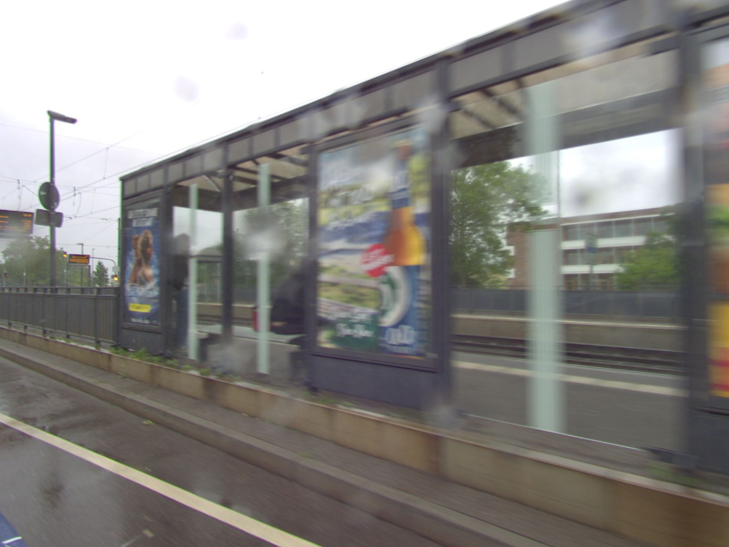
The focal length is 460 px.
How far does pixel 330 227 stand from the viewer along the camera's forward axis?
13.2 ft

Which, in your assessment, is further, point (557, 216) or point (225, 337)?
point (225, 337)

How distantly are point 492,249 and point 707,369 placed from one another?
93.3 ft

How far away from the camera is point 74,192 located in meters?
28.9

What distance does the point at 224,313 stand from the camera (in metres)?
4.98

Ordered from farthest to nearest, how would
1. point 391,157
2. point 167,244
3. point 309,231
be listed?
1. point 167,244
2. point 309,231
3. point 391,157

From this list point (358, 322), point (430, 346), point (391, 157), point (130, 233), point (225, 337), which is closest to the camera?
point (391, 157)

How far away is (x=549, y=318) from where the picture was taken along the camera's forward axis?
284 cm

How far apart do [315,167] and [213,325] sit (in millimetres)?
2835

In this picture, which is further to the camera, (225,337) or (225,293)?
(225,337)

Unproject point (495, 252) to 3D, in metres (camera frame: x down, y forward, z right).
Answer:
(-1.53, 35.03, 9.72)

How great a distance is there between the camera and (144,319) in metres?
6.18

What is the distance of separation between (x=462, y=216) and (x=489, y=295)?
14364 mm

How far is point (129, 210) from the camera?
22.1 ft

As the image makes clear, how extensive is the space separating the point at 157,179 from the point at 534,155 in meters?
4.98

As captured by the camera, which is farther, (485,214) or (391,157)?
(485,214)

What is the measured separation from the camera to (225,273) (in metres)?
4.95

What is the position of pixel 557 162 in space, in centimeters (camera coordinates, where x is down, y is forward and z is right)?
(-64, 282, 115)

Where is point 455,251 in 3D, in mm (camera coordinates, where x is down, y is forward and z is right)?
(-1645, 35751, 6979)

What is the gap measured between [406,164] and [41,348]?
340 inches

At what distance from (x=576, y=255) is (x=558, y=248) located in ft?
0.35

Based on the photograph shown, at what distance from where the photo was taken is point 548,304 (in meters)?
2.83

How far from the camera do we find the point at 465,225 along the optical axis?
3216 centimetres
